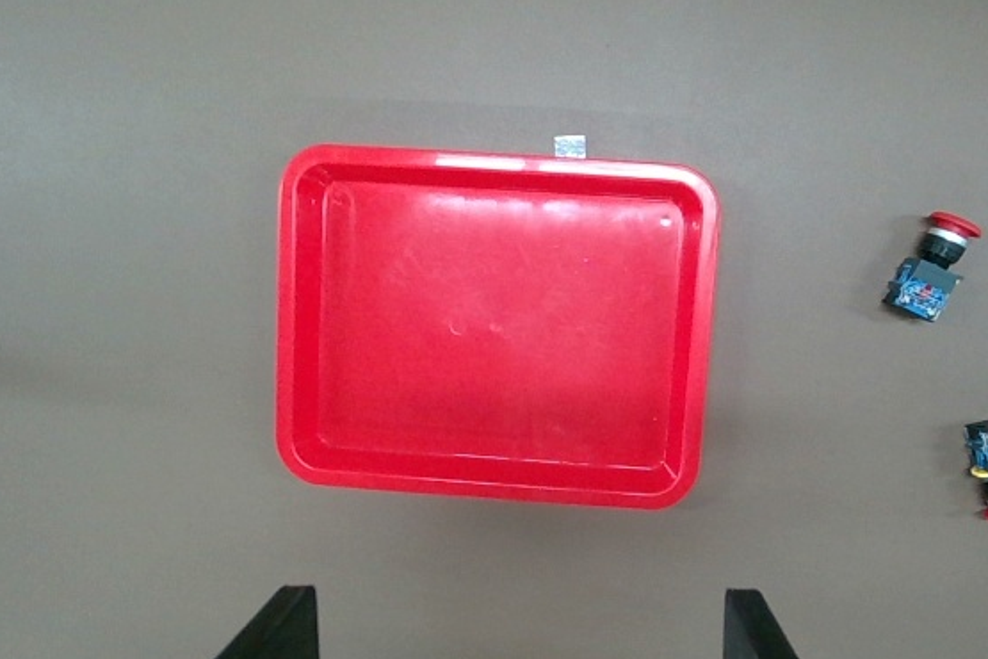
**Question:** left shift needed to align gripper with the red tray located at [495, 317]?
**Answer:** Yes

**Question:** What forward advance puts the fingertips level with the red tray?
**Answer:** 41cm

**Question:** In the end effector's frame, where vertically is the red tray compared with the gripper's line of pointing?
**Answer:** Up 5cm

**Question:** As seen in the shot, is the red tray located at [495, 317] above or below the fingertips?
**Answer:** Above

